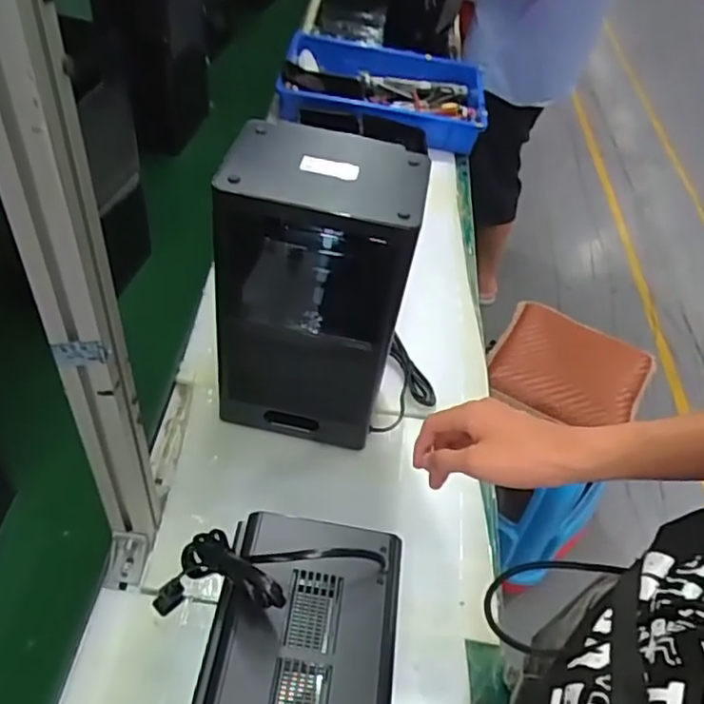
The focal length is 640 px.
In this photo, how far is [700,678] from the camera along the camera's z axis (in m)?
0.30

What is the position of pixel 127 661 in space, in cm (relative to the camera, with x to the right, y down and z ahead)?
(-21.4, 29.4, 61.0)

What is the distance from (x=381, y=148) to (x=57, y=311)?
0.36 m

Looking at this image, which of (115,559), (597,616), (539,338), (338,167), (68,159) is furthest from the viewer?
(539,338)

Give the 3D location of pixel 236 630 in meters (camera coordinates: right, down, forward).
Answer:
(-0.087, 0.210, 0.484)

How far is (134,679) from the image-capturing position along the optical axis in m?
0.60

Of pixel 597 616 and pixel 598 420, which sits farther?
pixel 598 420

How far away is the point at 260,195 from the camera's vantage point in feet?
1.88

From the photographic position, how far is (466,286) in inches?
41.12

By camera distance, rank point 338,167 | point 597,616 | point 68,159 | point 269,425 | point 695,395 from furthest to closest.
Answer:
point 695,395 > point 269,425 > point 338,167 > point 597,616 > point 68,159

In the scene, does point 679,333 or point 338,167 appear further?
point 679,333

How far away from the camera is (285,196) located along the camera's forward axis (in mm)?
577

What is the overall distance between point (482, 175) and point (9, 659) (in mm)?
1608

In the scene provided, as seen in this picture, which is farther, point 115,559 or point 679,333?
point 679,333

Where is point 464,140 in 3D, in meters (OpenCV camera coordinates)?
(0.239, -0.448, 1.357)

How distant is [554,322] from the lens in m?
1.35

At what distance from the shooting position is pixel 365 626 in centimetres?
49.3

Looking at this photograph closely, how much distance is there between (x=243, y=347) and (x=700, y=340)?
2009mm

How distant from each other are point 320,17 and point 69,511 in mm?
1617

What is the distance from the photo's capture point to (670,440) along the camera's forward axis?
0.44m

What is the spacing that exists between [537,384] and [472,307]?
28.3 centimetres

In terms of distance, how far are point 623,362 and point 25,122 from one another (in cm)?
117.6

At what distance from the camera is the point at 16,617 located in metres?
0.65
